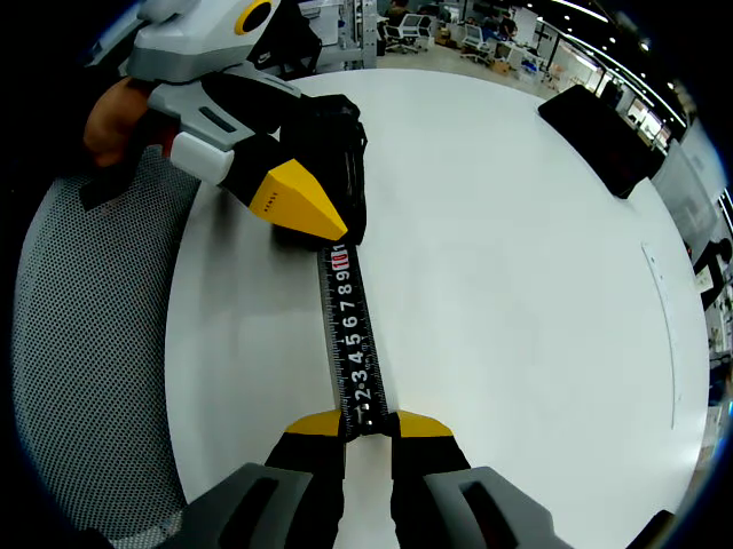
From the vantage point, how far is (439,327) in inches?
5.60

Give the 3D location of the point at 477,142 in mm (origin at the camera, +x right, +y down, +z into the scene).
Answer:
(121, -165, 211)

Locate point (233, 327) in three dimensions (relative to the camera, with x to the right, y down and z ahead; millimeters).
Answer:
(-89, 24, 143)

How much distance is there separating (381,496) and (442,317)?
0.118 m

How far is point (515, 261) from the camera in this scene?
6.25 inches

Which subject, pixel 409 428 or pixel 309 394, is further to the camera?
pixel 309 394

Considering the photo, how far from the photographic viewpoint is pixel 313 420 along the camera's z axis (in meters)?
0.087

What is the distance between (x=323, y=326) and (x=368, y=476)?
0.095 meters

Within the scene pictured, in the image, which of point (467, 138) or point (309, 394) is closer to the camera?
point (309, 394)

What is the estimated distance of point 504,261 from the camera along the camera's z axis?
0.159 metres

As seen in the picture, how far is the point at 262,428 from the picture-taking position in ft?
0.395

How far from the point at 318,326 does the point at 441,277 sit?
0.276 ft

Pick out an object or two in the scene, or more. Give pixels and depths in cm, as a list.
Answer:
- numbered blade [351,343]: 11.9 cm
- case [328,149]: 11.4 cm

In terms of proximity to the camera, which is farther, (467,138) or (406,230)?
(467,138)

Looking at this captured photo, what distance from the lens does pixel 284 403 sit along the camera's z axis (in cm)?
12.7

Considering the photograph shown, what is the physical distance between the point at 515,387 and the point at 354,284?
0.122 meters

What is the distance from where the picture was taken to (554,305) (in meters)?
0.146

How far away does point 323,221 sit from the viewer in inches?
4.53
